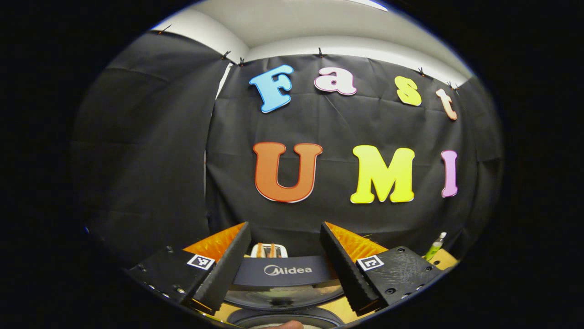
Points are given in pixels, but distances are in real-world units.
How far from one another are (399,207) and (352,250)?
670mm

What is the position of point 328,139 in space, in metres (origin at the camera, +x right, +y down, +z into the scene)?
(0.175, -0.134, 0.657)

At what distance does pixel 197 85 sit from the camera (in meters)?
0.58

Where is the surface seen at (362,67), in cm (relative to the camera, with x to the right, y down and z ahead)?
(45.7, -71.0, 64.4)

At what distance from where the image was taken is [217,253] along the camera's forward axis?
8.3cm

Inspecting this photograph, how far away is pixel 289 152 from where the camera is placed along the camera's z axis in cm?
67.9

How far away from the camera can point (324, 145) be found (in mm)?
656

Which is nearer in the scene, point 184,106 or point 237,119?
point 184,106

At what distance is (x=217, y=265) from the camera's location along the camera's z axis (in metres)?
0.07

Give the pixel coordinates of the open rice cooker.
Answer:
(283, 285)

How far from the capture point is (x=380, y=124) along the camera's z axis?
608mm

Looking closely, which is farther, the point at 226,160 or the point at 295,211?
the point at 226,160

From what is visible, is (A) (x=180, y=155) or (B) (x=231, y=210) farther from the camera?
(B) (x=231, y=210)

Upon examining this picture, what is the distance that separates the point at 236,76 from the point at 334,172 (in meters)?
0.96

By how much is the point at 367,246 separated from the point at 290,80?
0.92m

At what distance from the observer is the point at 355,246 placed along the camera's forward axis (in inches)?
3.89

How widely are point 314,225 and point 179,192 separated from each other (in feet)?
2.17

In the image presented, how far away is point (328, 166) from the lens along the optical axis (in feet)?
2.09
